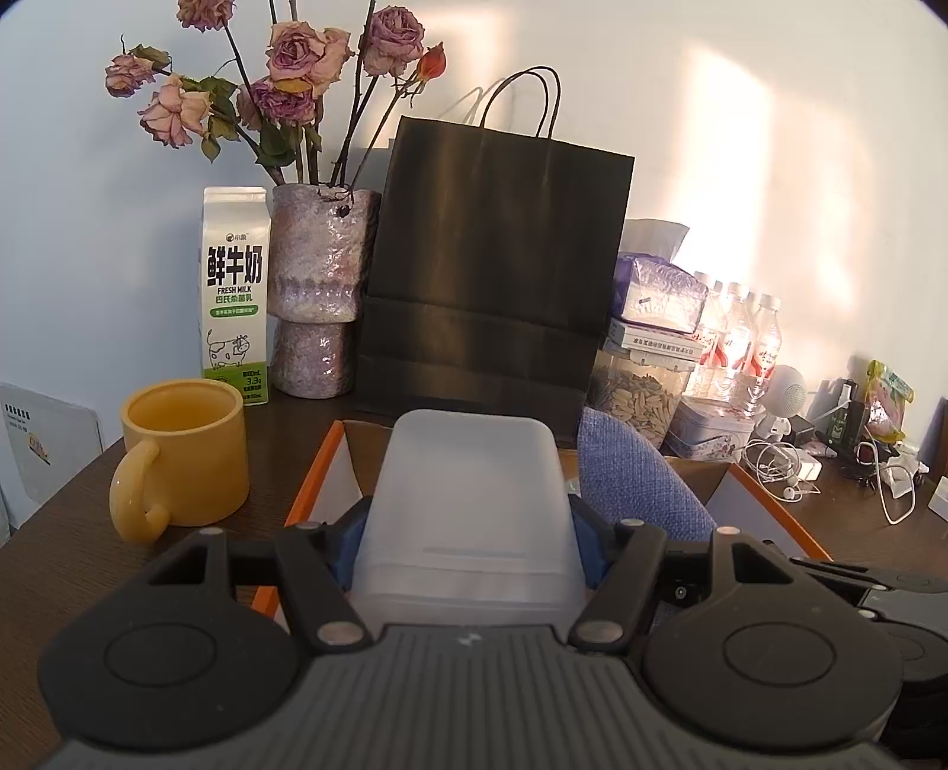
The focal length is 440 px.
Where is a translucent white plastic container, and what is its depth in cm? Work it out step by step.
Location: (468, 474)
Edge pixels: (366, 522), (573, 524)
Size in pixels = √((573 − 366)² + (524 − 522)²) = 207 px
Physical size ≈ 5.7 cm
Depth = focal length × physical size ÷ size in pixels = 440 × 5.7 ÷ 207 = 12.1 cm
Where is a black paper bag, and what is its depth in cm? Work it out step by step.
Location: (492, 279)
Edge pixels: (371, 261), (611, 302)
Size in pixels = √((611 − 371)² + (302 − 261)²) = 243 px
Physical size ≈ 25.6 cm
Depth = focal length × physical size ÷ size in pixels = 440 × 25.6 ÷ 243 = 46.4 cm
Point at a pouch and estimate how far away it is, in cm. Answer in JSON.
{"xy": [628, 480], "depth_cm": 18.7}
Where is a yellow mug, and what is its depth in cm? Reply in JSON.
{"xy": [184, 451], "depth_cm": 23.5}
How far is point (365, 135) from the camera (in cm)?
47.3
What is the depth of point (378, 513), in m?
0.12
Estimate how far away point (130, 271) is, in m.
0.53
